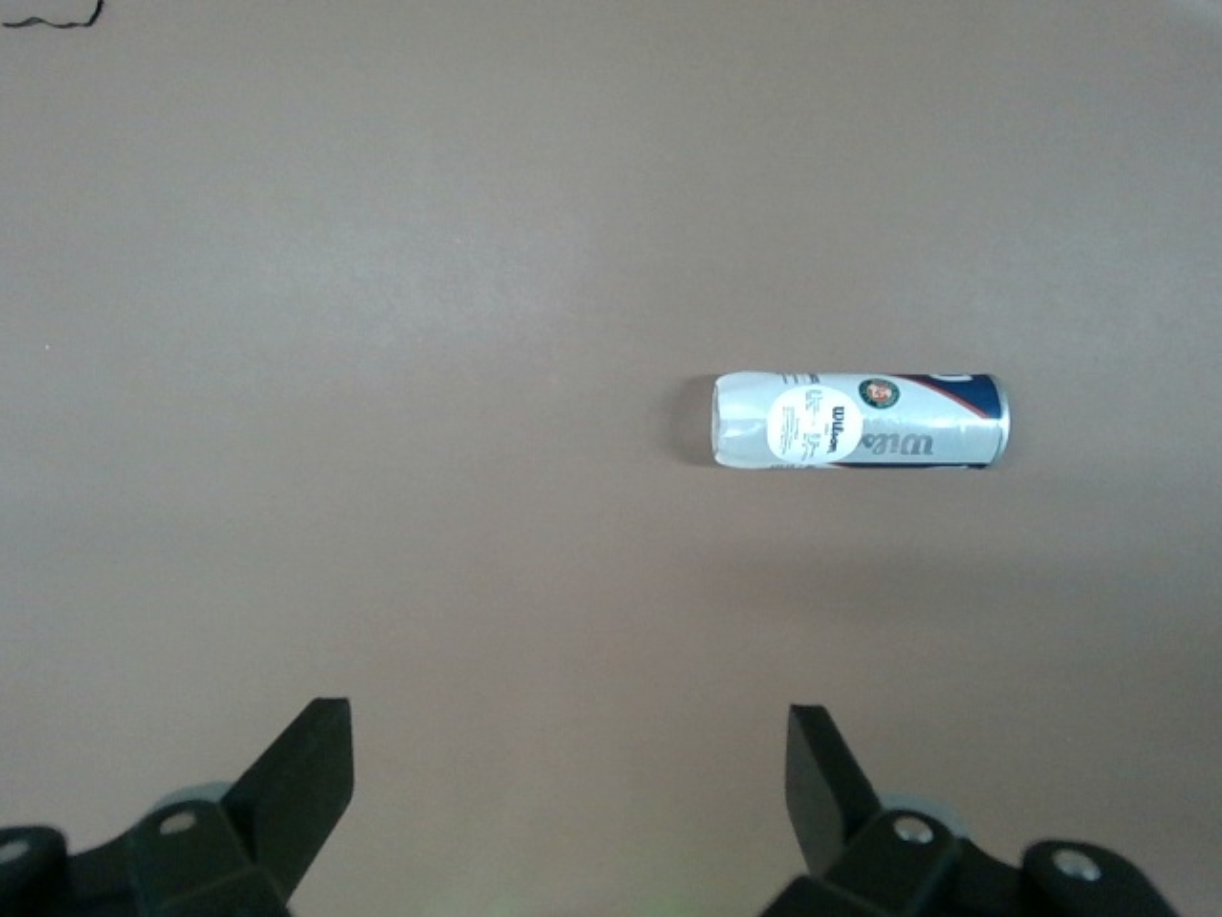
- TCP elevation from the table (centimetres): 46.8
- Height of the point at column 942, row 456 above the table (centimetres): 6.7
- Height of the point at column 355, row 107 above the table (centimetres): 0.0
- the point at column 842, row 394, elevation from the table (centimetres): 6.8
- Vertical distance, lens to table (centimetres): 62.2
